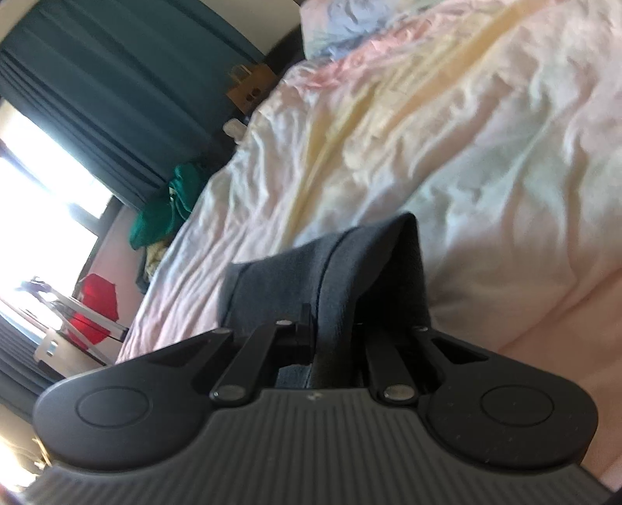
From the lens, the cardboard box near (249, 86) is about 1.31 m away.
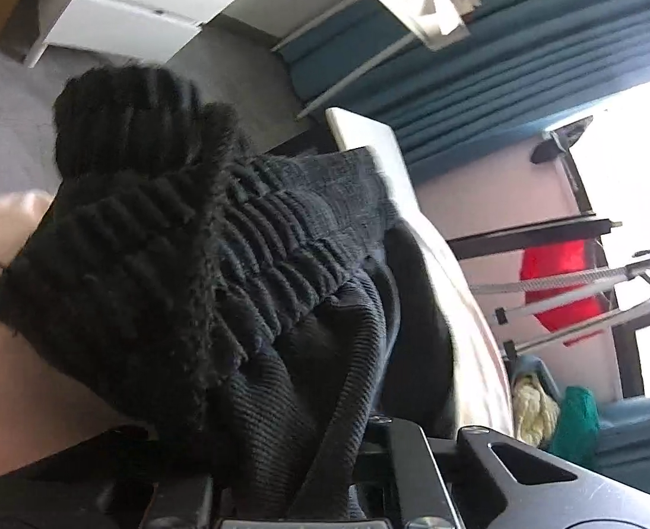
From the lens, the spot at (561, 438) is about 1.33 m away.
